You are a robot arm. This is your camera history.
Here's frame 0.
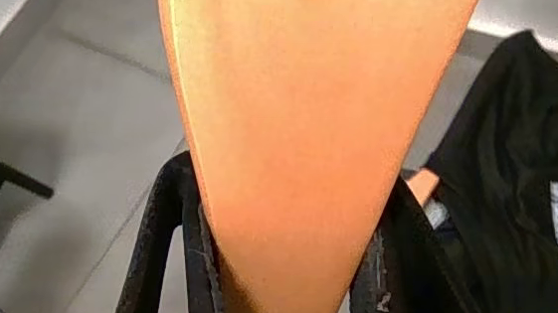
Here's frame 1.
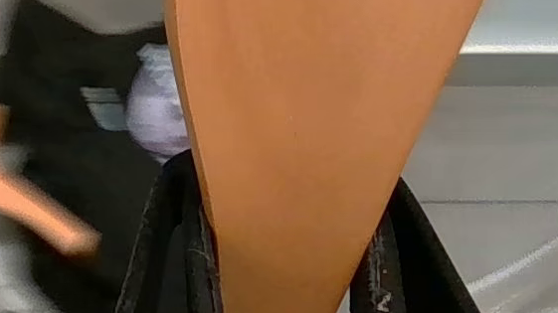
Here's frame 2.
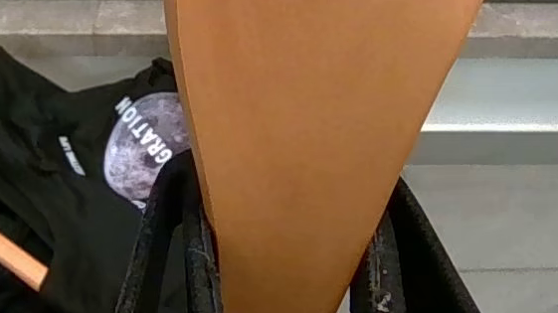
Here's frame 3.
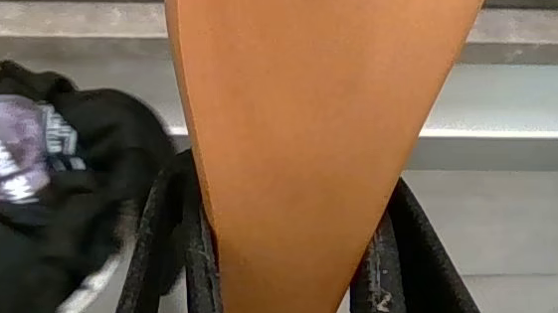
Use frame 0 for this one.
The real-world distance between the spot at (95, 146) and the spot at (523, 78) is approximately 0.9m.
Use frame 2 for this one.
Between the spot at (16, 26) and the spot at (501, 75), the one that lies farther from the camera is the spot at (501, 75).
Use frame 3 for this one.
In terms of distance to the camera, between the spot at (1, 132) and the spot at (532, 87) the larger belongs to the spot at (532, 87).
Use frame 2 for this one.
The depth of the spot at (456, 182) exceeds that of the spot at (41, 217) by 0.5m.
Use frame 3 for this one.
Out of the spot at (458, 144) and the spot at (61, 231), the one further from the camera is the spot at (458, 144).
